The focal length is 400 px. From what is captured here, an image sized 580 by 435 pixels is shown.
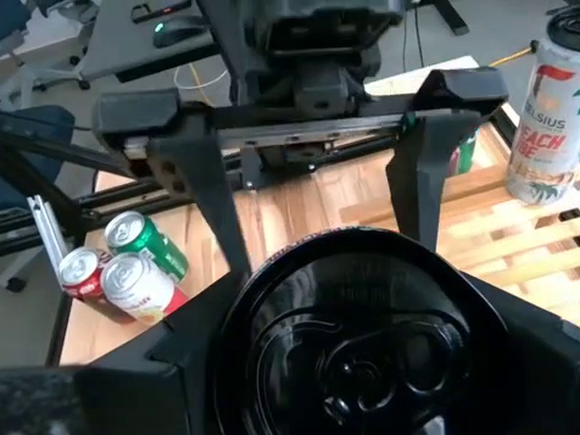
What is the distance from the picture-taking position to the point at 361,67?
18.4 centimetres

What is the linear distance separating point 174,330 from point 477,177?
36.7cm

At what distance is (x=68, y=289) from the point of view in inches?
19.94

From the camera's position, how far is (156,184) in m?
0.723

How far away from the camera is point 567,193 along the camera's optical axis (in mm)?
336

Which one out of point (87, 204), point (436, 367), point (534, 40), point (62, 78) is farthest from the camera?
point (62, 78)

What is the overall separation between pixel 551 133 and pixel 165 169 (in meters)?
0.269

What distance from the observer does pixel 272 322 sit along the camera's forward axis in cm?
7.8

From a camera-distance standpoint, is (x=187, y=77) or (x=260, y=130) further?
(x=187, y=77)

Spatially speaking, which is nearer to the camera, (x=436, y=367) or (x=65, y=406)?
(x=65, y=406)

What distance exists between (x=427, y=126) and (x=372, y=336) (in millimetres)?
129

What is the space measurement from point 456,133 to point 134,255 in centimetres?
43.0

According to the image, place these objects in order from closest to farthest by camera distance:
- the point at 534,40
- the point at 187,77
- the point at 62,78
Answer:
the point at 534,40, the point at 187,77, the point at 62,78

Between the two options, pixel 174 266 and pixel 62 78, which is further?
pixel 62 78

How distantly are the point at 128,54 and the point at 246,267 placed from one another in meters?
0.959

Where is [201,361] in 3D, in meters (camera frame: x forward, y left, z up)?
(0.070, 0.015, -0.025)

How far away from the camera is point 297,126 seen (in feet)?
0.628

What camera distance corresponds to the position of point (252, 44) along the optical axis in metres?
0.175

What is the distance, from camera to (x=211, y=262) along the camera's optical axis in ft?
2.034

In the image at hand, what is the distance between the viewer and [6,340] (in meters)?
1.741

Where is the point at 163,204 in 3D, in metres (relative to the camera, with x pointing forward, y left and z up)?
(0.706, 0.218, 0.023)

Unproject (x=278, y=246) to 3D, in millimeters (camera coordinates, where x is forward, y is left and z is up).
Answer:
(605, 16, -45)

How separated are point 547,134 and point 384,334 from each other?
0.282 metres
